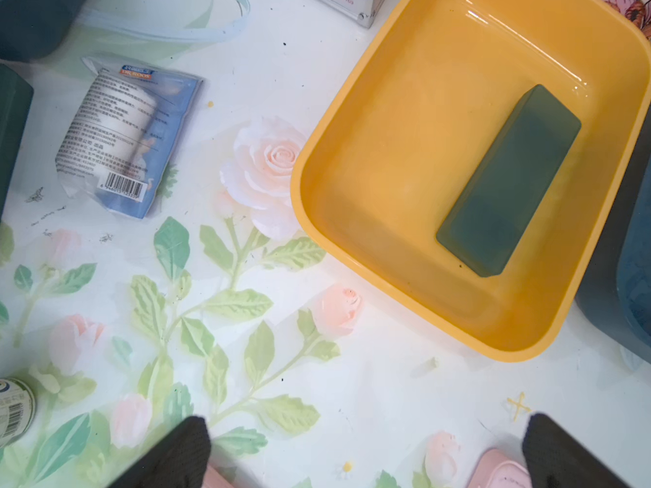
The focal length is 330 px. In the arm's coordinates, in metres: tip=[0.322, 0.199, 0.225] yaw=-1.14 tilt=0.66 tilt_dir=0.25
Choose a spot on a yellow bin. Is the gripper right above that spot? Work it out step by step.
Yellow bin: at (311, 177)
Going straight down, the gripper lands at: (334, 342)
Offset right in the picture ≈ -0.026 m
Offset up in the picture ≈ 0.131 m
Picture right, in the arm's axes = (cos(yaw), sin(yaw)) = (cos(-1.14), sin(-1.14)) = (0.418, -0.909)
Picture up, in the arm's axes = (-sin(yaw), cos(yaw)) = (0.909, 0.418)
Move = offset right × picture right + offset up × picture up = -0.026 × (0.418, -0.909) + 0.131 × (0.909, 0.418) = (0.108, 0.078) m
Goal = tip + move = (0.322, 0.199) + (0.108, 0.078) = (0.430, 0.277) m
Distance to move = √(0.108² + 0.078²) = 0.133 m
Lined up (within 0.02 m)? 0.133 ≥ 0.02, so no
